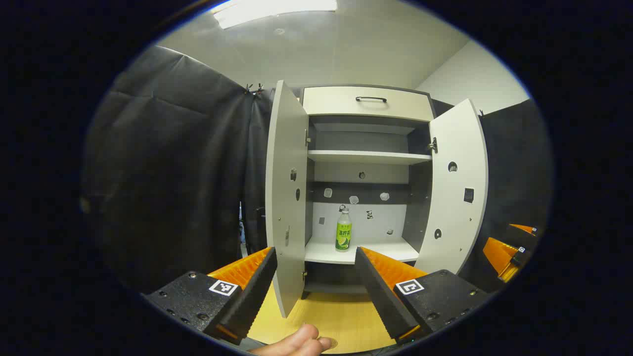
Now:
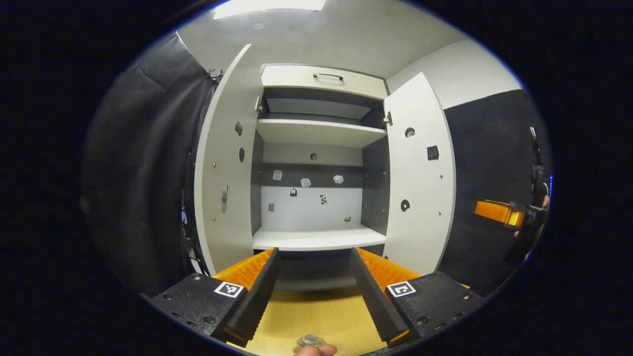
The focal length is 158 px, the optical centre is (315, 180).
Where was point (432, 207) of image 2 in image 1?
[456, 243]
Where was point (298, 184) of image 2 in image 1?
[347, 201]
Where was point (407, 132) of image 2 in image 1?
[450, 166]
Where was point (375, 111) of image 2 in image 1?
[421, 131]
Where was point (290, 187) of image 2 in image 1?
[339, 203]
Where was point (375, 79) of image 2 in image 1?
[419, 96]
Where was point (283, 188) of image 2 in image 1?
[333, 204]
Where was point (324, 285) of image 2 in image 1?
[359, 291]
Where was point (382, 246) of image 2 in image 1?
[413, 263]
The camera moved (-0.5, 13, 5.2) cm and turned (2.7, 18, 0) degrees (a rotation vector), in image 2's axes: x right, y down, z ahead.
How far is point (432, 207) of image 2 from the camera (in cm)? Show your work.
Match in image 1: (456, 243)
Lens distortion: too large to triangulate
Estimated depth ~ 29.5 cm
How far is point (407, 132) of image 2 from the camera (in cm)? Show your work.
Match in image 1: (450, 166)
Lens distortion: too large to triangulate
Estimated depth ~ 39.5 cm
